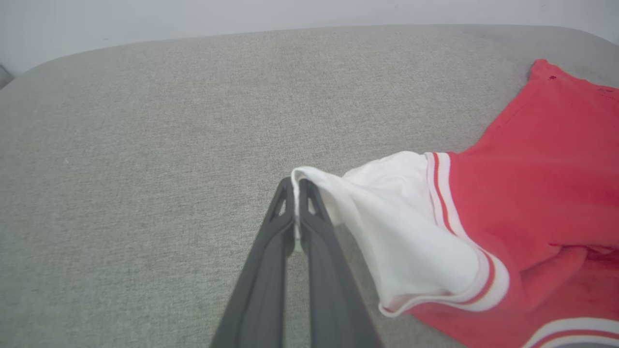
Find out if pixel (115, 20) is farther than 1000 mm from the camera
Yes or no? no
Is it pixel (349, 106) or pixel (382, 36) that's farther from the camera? pixel (382, 36)
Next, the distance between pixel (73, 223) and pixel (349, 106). 253 mm
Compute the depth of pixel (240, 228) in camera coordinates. 168 mm
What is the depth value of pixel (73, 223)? 168 mm
